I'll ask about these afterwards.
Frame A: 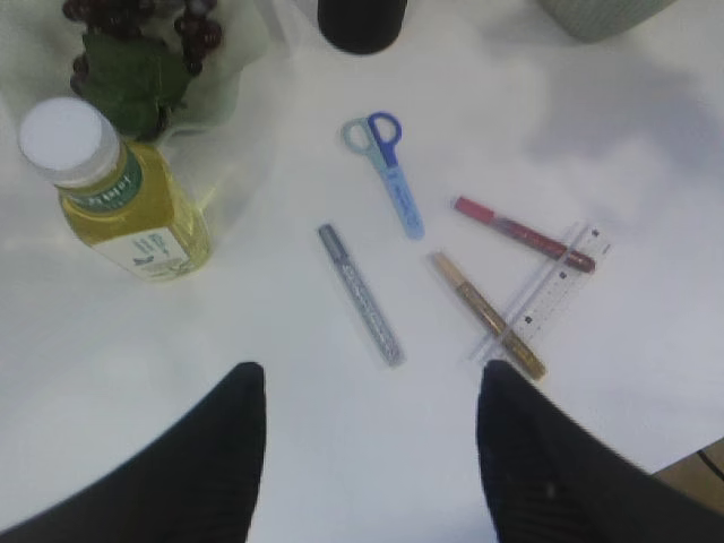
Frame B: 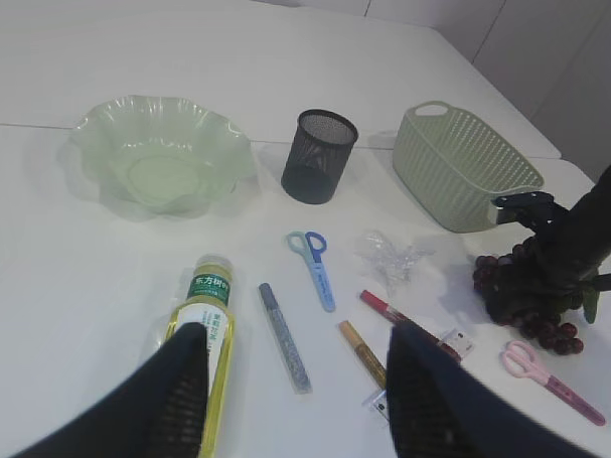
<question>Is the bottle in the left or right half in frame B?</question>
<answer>left</answer>
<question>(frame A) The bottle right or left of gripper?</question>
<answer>left</answer>
